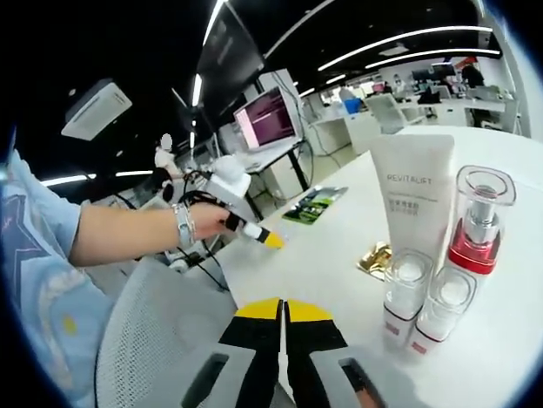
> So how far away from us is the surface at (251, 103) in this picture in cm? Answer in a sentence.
The distance from the camera to the surface at (251, 103) is 74.5 centimetres.
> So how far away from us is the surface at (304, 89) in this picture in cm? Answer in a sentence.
The distance from the camera to the surface at (304, 89) is 429.1 centimetres.
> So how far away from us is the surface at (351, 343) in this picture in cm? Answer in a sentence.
The distance from the camera to the surface at (351, 343) is 14.4 centimetres.
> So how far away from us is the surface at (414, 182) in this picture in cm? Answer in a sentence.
The distance from the camera to the surface at (414, 182) is 8.5 centimetres.
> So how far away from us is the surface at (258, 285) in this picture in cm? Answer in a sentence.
The distance from the camera to the surface at (258, 285) is 30.0 centimetres.
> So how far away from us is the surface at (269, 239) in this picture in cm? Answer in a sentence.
The distance from the camera to the surface at (269, 239) is 34.3 centimetres.
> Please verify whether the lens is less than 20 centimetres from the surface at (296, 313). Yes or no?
yes
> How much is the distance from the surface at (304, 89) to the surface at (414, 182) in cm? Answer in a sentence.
The segment joining the surface at (304, 89) and the surface at (414, 182) has a length of 530.1 centimetres.
